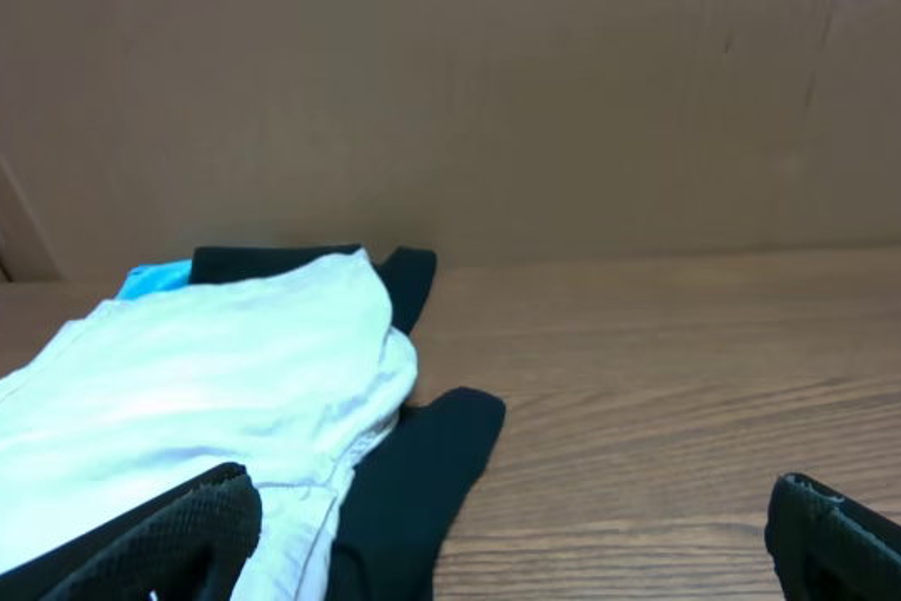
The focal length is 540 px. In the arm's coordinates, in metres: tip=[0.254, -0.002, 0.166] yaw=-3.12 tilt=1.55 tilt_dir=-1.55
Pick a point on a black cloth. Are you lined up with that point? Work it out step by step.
Black cloth: at (421, 469)
Going straight down, the gripper lands: below the picture
Offset right in the picture ≈ -0.053 m
Offset up in the picture ≈ 0.157 m
Picture right, in the arm's axes = (cos(yaw), sin(yaw)) = (cos(-3.12), sin(-3.12)) = (-1.000, -0.022)
Picture up, in the arm's axes = (-sin(yaw), cos(yaw)) = (0.022, -1.000)
Move = offset right · picture right + offset up · picture up = -0.053 · (-1.000, -0.022) + 0.157 · (0.022, -1.000) = (0.056, -0.156) m
Target = tip + move = (0.254, -0.002) + (0.056, -0.156) = (0.310, -0.158) m
Distance to move = √(0.056² + (-0.156)²) = 0.166 m
Lined up (within 0.02 m)? 0.166 ≥ 0.02, so no
